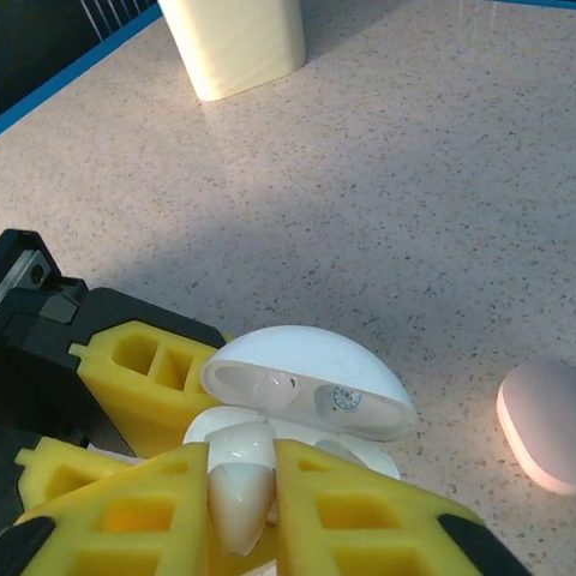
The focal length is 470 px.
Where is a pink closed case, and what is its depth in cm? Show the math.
Position in the image: (558, 425)
Edges: (556, 360), (556, 492)
Size in the image = 492 − 360 = 132 px
True size ≈ 5.9 cm
Depth = focal length × true size ÷ size in the image = 470 × 5.9 ÷ 132 = 21.0 cm
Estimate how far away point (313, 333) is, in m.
0.102
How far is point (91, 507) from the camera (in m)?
0.067
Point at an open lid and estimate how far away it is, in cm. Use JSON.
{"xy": [312, 378], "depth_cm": 9.5}
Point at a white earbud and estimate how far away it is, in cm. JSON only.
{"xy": [243, 481], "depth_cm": 8.7}
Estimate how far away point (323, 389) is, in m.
0.099
